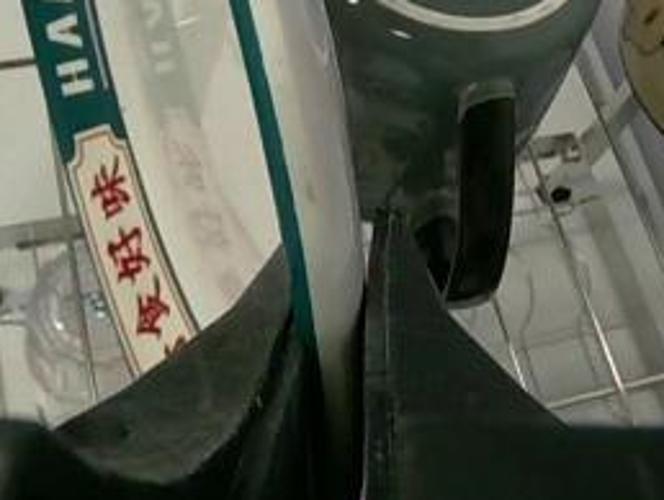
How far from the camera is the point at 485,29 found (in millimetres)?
227

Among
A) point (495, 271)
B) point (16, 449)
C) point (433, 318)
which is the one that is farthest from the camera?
point (495, 271)

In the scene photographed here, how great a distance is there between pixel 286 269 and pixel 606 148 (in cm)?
56.2

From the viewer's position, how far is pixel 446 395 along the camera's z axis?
0.281 ft

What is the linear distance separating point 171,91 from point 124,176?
3.6 centimetres

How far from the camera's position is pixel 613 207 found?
65.2 cm

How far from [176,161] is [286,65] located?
140 mm

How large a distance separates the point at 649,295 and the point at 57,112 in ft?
1.560

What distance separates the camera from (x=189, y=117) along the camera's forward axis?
0.228 m

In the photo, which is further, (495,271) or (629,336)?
(629,336)

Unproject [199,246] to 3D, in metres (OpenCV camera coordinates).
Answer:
(-0.031, -0.001, 0.240)

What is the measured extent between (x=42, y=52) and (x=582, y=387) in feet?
1.524

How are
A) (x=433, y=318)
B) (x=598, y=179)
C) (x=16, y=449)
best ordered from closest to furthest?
(x=16, y=449)
(x=433, y=318)
(x=598, y=179)

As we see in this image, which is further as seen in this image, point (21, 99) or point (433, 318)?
point (21, 99)

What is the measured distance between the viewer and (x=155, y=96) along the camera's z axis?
23.9 centimetres

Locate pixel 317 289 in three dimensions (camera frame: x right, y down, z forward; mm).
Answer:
(-1, 4, 108)

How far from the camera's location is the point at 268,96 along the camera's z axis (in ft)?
0.340

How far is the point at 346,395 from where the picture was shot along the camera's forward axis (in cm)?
11.1

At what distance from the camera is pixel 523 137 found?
265mm

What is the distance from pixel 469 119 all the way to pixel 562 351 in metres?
0.446

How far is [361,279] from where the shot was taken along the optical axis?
0.386 ft

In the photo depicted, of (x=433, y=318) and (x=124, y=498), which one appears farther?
(x=433, y=318)

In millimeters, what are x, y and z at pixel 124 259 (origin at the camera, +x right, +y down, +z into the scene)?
(-52, 2, 261)
